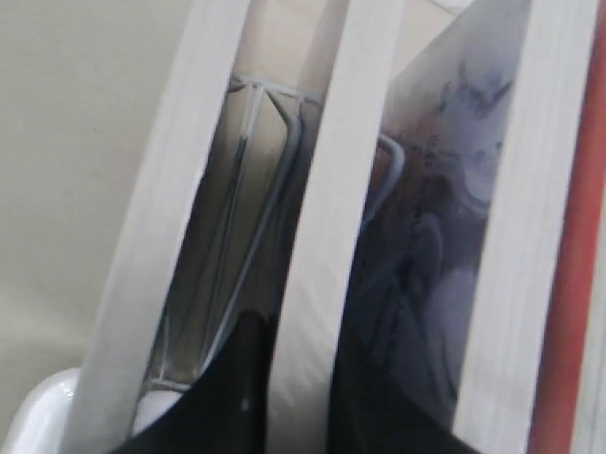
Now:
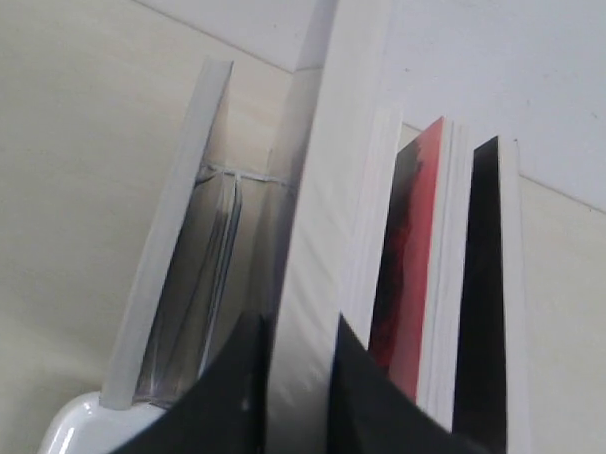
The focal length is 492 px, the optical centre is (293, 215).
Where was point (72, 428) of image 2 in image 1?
[47, 413]
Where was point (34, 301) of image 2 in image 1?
out of view
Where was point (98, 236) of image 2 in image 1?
[78, 164]
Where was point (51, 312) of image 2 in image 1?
[17, 263]
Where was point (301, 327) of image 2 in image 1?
moved
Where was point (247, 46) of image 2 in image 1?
out of view
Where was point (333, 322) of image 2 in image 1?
moved
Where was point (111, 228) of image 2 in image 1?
[95, 154]
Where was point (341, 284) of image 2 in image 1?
moved
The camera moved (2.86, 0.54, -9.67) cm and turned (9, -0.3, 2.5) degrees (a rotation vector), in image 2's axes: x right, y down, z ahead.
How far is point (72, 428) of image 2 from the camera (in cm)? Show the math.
Match in image 1: (47, 413)
Lens distortion: small
Without the rotation = (47, 413) rotated by (-9, 0.3, -2.5) degrees = (41, 521)
Shift in y = 521 - 428 = 93 px
Pixels from centre = 521 - 215 = 306 px
Depth = (focal length * move down - pixels from centre * move ahead) / shift = (492 * 0.54 - 306 * (-9.67)) / 93 = (265.68 - (-2959.02)) / 93 = 3224.7 / 93 = 34.7 cm
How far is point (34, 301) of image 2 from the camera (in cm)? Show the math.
Match in image 1: out of view, so can't triangulate
Depth ~ 36.9 cm
